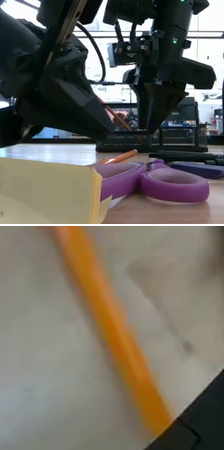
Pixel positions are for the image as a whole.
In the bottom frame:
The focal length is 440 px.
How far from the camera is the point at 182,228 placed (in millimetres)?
146

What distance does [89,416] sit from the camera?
0.398 feet

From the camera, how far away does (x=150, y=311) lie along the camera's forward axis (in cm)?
13.4

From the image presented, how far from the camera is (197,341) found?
0.140 metres

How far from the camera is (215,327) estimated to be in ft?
0.471

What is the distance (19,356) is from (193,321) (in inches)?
2.11

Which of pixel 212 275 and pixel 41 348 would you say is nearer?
pixel 41 348

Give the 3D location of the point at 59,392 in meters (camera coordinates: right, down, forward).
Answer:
(-0.012, 0.013, 0.119)

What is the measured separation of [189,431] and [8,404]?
56 mm

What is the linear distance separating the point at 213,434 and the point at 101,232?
0.081m

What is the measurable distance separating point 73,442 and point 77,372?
1.8cm

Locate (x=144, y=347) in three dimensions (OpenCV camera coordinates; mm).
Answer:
(10, 3, 131)

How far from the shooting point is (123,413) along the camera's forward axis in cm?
12.5

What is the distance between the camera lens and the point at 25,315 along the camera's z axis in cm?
12.0

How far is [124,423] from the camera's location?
4.92 inches

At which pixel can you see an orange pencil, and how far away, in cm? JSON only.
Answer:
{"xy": [73, 248], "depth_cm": 12.8}
